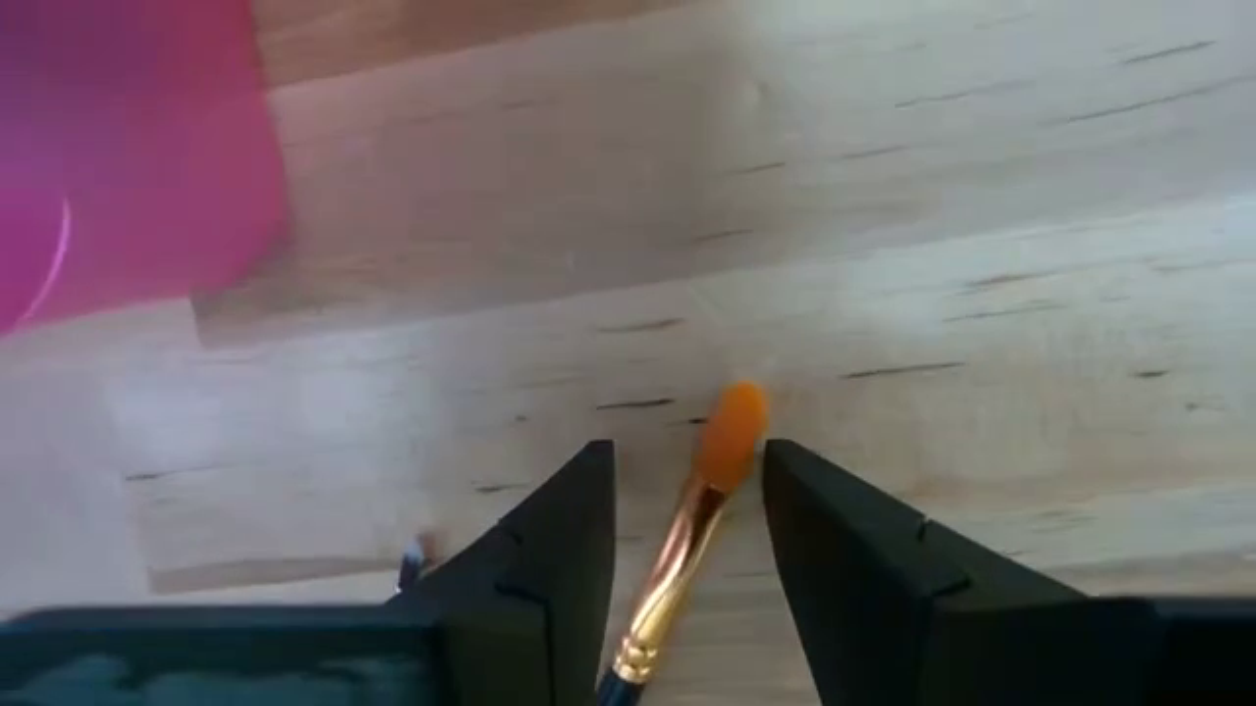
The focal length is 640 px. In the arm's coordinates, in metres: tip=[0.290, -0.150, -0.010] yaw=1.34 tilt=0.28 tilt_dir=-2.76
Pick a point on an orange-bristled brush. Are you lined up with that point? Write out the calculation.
Orange-bristled brush: at (734, 428)
Spot straight below the gripper: (703, 458)
Gap right in the picture ≈ 0.006 m
Gap up in the picture ≈ 0.005 m
Picture right, in the arm's axes = (cos(yaw), sin(yaw)) = (cos(1.34), sin(1.34)) = (0.229, 0.973)
Picture up, in the arm's axes = (-sin(yaw), cos(yaw)) = (-0.973, 0.229)
Move = gap right × picture right + gap up × picture up = 0.006 × (0.229, 0.973) + 0.005 × (-0.973, 0.229) = (-0.003, 0.007) m
Target = tip + move = (0.290, -0.150) + (-0.003, 0.007) = (0.287, -0.143) m
Length of the move = √((-0.003)² + 0.007²) = 0.008 m
Lined up (within 0.02 m)? 0.008 < 0.02, so yes
